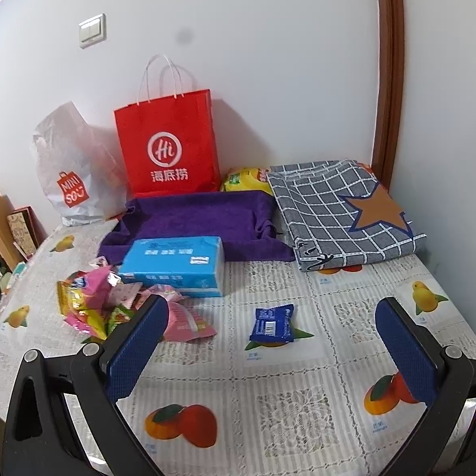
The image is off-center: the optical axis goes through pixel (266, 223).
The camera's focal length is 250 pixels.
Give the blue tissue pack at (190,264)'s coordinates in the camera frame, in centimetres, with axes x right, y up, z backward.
(-11.3, -5.2, -32.6)
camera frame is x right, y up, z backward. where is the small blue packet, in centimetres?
(0.1, -12.5, -28.8)
